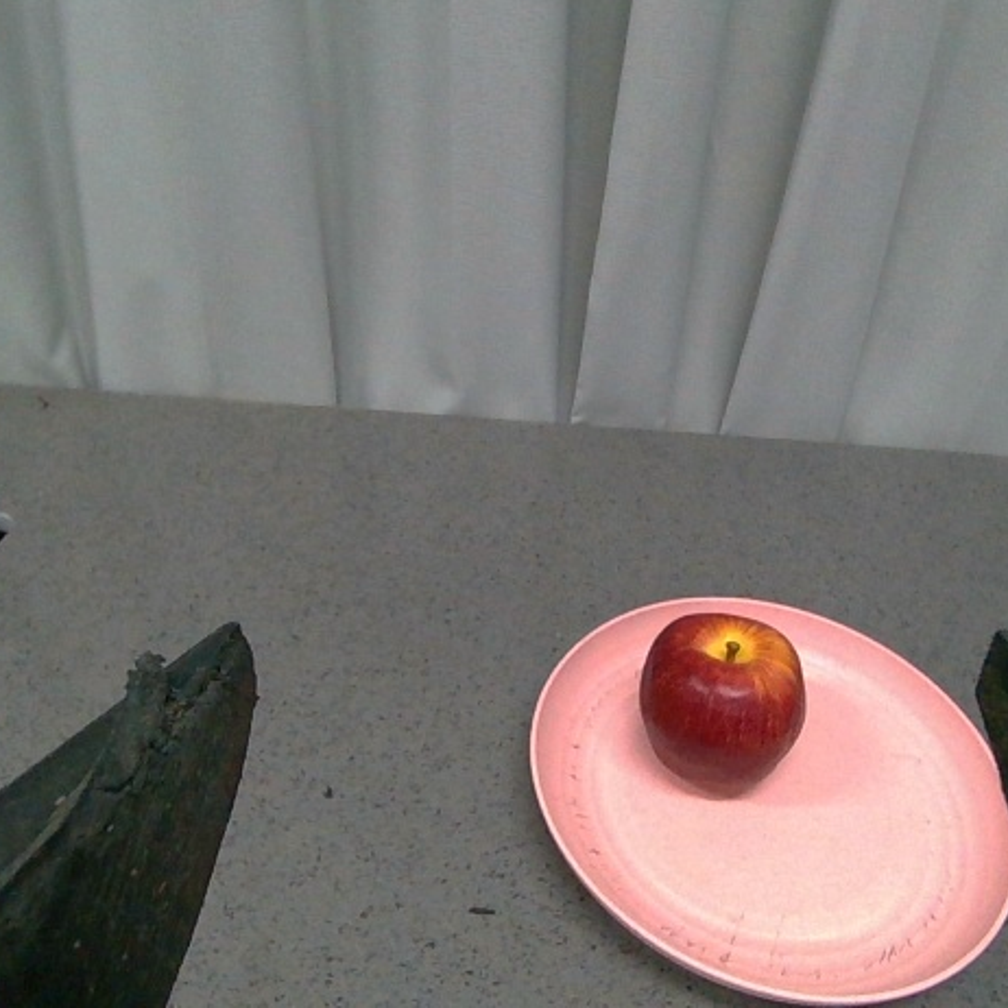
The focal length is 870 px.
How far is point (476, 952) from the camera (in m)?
0.357
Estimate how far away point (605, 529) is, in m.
0.619
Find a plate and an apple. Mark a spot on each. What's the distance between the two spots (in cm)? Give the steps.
Plate: at (858, 878), depth ≈ 38.9 cm
Apple: at (721, 692), depth ≈ 39.2 cm
Gap in the image plane ≈ 10.4 cm
Depth gap = 39.2 - 38.9 = 0.3 cm
Total distance = sqrt(gap in the image plane^2 + depth gap^2) = sqrt(10.4^2 + 0.3^2) = 10.4 cm
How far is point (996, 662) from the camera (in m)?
0.097
